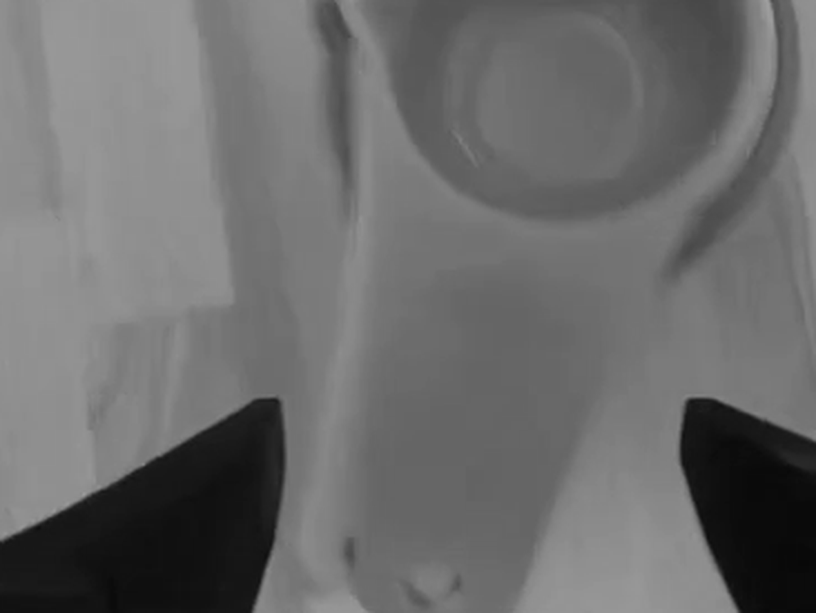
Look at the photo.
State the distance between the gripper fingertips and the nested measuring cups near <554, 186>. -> About 4.5 cm from the nested measuring cups near <554, 186>.
